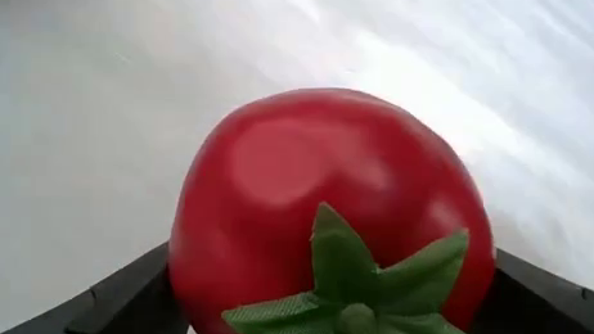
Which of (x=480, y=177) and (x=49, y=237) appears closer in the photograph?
(x=480, y=177)

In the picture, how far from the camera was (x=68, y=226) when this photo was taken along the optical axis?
24.6cm

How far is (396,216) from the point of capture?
71 millimetres

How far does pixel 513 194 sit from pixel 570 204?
0.021 m

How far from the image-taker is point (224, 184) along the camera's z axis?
77 mm

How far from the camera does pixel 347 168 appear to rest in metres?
0.072

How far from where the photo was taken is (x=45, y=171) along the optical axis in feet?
0.837

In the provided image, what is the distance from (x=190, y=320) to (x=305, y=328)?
0.025 meters

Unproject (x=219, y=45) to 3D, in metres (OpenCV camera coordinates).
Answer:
(-0.042, -0.064, 0.223)

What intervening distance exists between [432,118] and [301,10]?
8.4cm

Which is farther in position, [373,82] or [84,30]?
[84,30]

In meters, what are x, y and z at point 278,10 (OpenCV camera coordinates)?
(-0.010, -0.079, 0.214)

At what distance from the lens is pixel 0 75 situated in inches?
10.76

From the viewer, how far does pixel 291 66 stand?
0.210 meters

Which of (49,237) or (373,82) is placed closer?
(373,82)

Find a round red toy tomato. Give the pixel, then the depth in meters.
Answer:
[316,220], 0.068 meters

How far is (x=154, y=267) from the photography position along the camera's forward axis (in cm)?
8.3

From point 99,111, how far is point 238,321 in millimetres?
215
